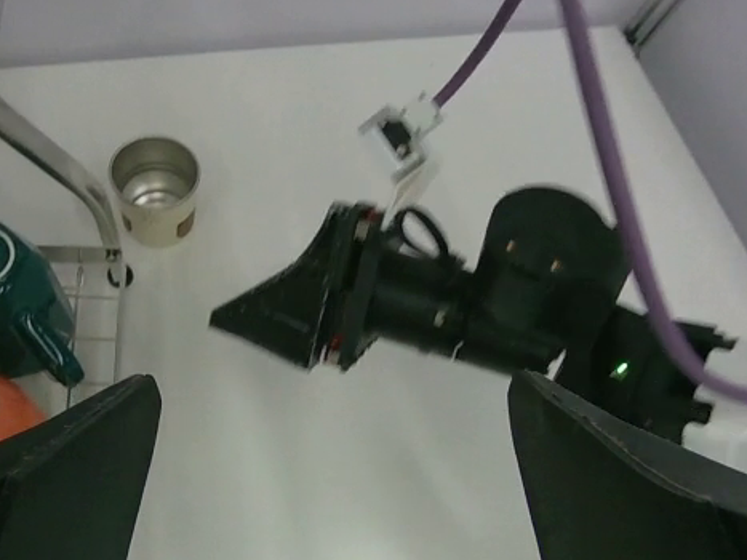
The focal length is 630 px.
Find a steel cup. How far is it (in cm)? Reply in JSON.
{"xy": [155, 191], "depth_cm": 59.9}
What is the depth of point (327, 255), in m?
0.353
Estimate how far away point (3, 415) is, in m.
0.395
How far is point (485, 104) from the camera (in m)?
0.767
